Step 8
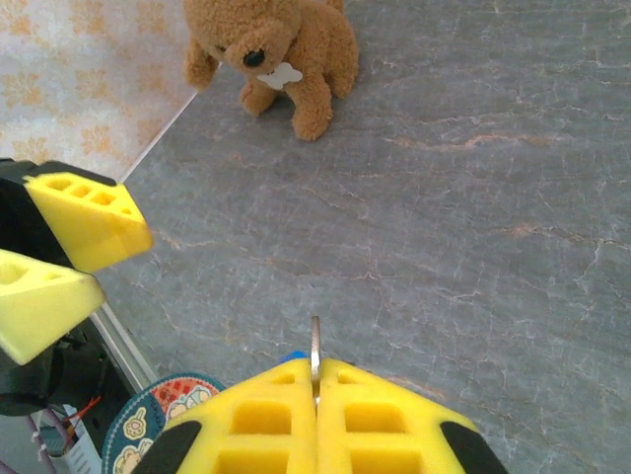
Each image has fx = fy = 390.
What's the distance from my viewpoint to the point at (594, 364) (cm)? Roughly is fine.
around 30cm
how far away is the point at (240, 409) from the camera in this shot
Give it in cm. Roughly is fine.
around 7cm
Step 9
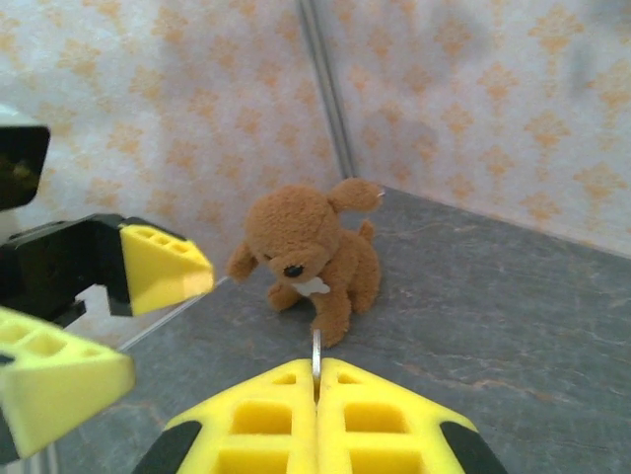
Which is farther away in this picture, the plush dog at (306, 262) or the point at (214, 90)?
the point at (214, 90)
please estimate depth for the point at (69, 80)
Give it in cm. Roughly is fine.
around 55cm
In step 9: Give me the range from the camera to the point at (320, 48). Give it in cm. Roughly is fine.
around 76cm
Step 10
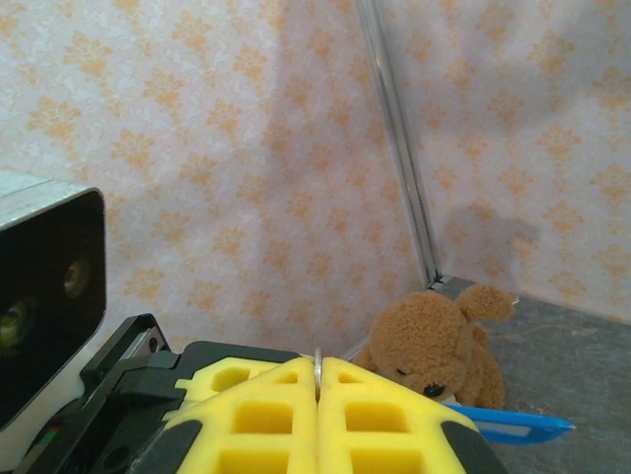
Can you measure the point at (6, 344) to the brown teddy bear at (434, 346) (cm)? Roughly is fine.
around 39cm
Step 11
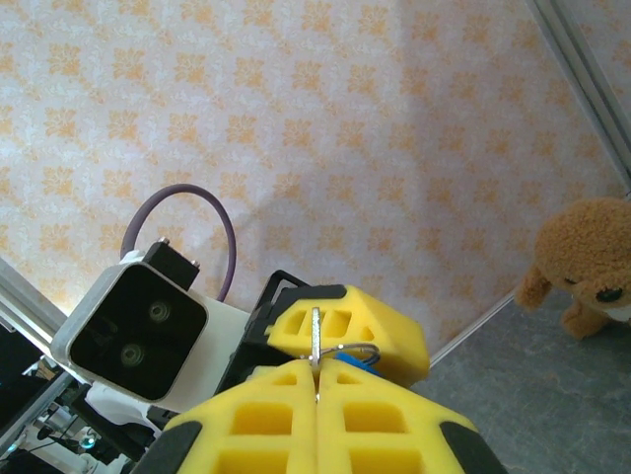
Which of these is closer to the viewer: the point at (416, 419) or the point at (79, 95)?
the point at (416, 419)
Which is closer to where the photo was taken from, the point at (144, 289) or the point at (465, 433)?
the point at (465, 433)
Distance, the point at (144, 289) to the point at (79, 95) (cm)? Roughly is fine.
around 61cm
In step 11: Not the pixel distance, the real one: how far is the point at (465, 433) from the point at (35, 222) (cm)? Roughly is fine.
around 76cm
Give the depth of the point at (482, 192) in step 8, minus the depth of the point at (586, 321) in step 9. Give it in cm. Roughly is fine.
-7cm
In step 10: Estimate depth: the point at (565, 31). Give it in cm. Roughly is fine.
around 50cm
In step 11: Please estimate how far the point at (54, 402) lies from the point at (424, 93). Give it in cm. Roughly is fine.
around 97cm
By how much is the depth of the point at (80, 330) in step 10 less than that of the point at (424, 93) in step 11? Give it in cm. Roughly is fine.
58cm
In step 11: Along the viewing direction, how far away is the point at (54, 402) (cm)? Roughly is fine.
around 81cm
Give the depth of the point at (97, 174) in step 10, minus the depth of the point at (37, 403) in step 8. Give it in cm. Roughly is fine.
12cm
